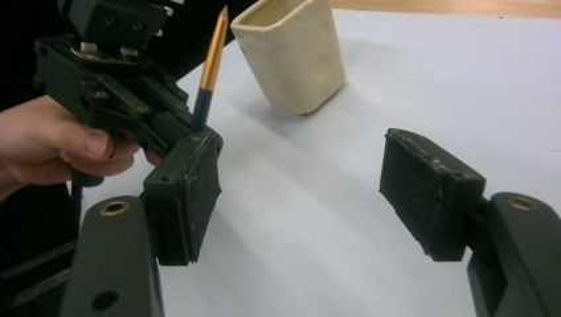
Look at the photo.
Tell me how far into the scene the surface at <126, 189> sits, measured from the camera. Use mm. A rough figure will do.
361 millimetres

I want to know how far the surface at <27, 168> is from the camera. Use mm. A rough figure will do.
208 millimetres

The surface at <222, 132> farther than the surface at <277, 40> by in mm? A rough figure will do.
107 millimetres

Where along the depth axis is the surface at <232, 151>, counting from the camera in mm? A rough figure will do.
331 millimetres

